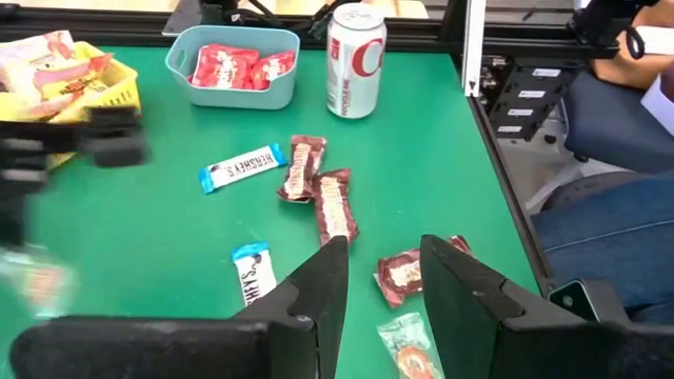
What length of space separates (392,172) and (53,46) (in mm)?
408

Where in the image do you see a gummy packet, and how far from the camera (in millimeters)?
(405, 353), 278 millimeters

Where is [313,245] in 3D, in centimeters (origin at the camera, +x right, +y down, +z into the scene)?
(-2.6, 5.2, 33.5)

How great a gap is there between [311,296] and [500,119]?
676 millimetres

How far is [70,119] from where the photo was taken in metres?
0.354

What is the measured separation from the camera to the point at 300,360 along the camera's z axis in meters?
0.050

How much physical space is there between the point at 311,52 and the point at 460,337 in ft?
1.717

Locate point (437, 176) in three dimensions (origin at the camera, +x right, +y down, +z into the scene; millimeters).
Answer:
(113, -19, 394)

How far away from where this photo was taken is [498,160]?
0.417m

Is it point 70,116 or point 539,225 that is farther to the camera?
point 539,225

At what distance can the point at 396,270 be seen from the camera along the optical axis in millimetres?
304

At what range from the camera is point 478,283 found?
0.232ft

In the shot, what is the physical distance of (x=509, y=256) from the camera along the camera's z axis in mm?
338

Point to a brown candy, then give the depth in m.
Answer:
[405, 273], 0.302 m

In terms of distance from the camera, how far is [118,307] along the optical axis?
0.954 ft

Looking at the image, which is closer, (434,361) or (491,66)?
(434,361)

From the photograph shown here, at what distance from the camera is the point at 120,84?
37.8cm

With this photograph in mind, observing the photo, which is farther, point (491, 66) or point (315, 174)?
point (491, 66)

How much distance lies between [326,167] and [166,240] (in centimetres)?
18.2
